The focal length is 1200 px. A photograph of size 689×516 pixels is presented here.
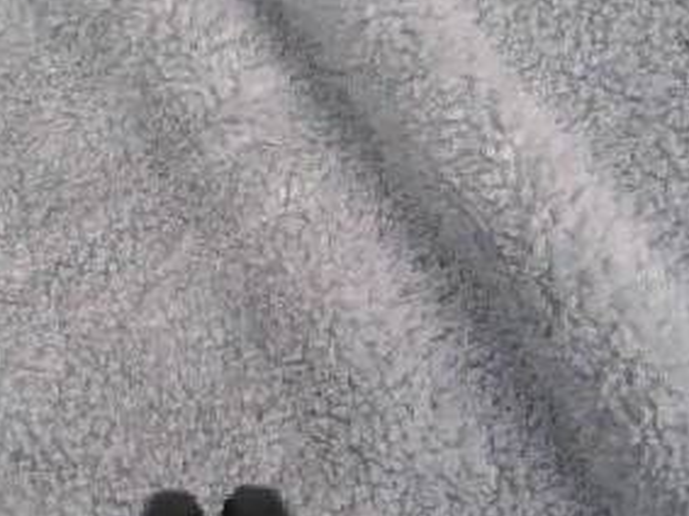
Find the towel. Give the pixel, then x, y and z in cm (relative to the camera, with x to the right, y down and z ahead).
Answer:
[419,91], at (1.4, -3.1, 22.3)

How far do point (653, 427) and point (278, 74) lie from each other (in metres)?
0.092

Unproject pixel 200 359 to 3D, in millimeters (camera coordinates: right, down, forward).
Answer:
(-27, 19, 221)

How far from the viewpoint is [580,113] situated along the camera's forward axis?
0.725 feet

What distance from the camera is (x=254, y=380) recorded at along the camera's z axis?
0.220m

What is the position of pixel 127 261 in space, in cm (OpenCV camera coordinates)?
(-4.1, 0.1, 22.4)

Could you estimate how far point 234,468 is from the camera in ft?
0.716

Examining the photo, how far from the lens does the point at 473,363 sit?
8.57 inches

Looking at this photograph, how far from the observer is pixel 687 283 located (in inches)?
8.51

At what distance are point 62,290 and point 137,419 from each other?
0.029 metres

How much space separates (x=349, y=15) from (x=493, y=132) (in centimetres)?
3.5

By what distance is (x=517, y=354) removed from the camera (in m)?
0.217

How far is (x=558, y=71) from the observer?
222 mm

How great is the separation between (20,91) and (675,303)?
0.418 feet

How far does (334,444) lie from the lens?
0.713ft
